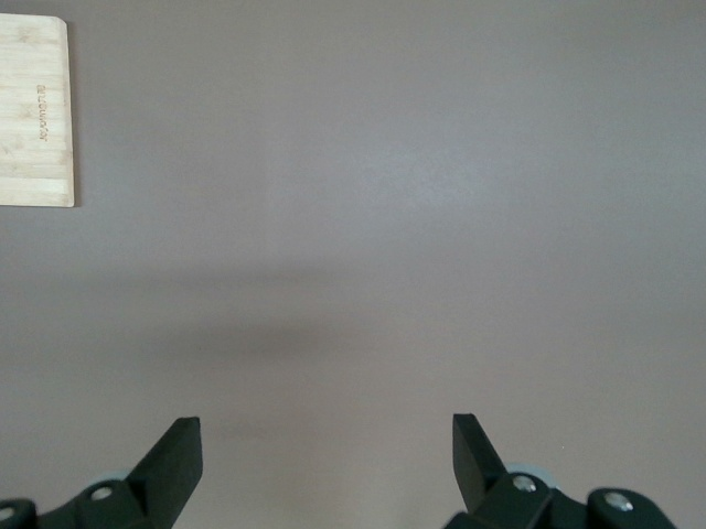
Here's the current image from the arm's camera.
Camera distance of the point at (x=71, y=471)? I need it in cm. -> 63.0
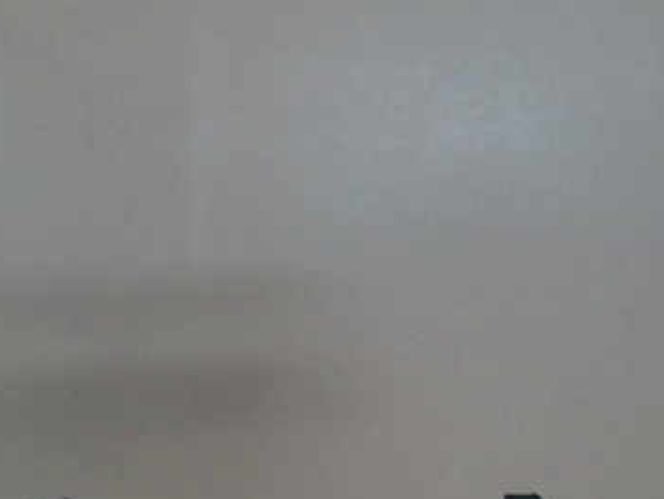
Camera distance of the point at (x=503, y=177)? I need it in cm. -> 60.1
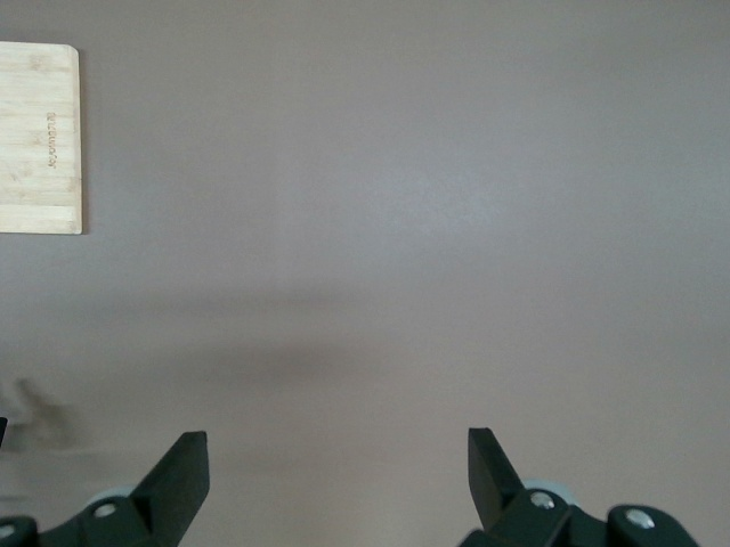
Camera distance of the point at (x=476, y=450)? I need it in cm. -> 13.8
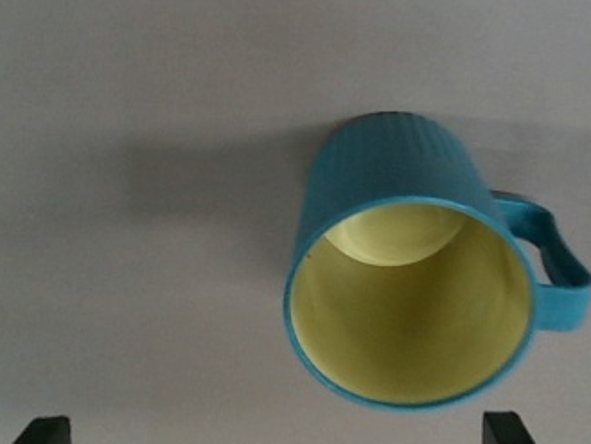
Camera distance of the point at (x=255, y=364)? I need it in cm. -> 36.1
